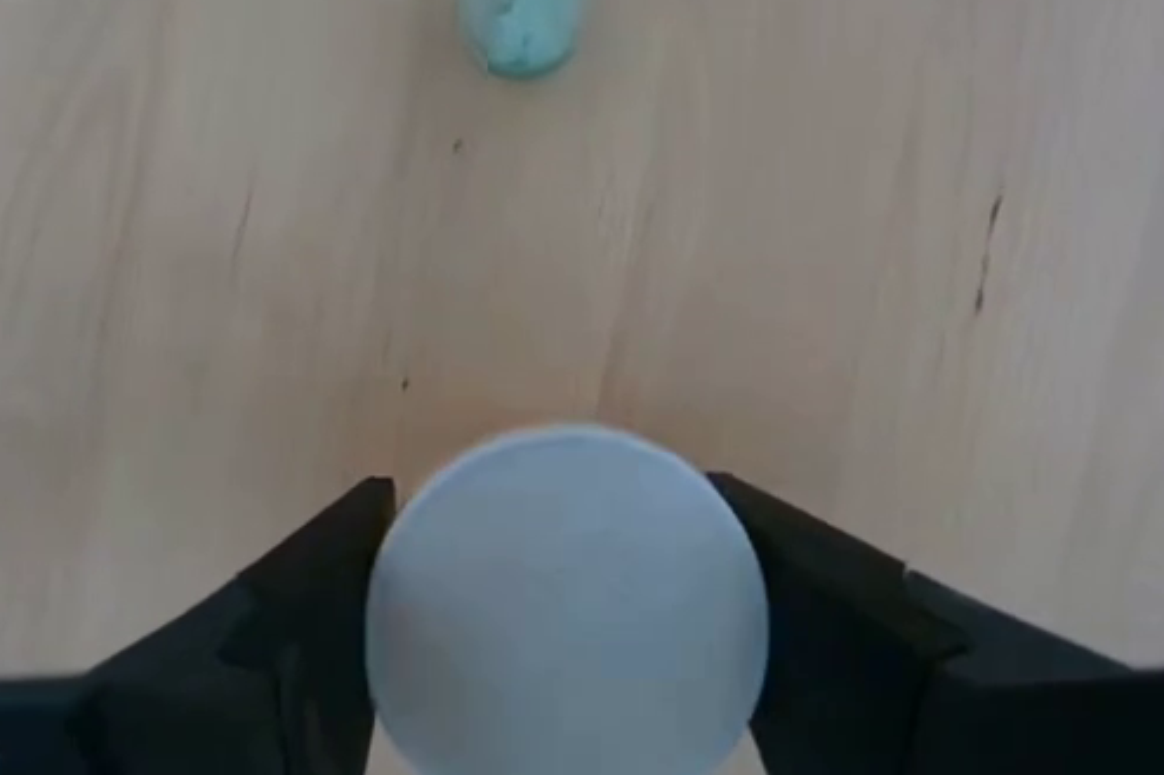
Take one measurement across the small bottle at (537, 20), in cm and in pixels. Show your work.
Physical span ≈ 2.3 cm
Edge pixels: (460, 20), (580, 20)
Span in pixels = 580 - 460 = 120 px
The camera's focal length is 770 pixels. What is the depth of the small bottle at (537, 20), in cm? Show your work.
Depth = focal length × physical span / span in pixels = 770 × 2.3 / 120 = 14.8 cm
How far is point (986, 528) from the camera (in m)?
0.143
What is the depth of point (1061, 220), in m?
0.141
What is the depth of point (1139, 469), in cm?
14.2
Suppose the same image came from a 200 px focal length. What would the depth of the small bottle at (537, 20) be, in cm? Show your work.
Depth = focal length × physical span / span in pixels = 200 × 2.3 / 120 = 3.8 cm
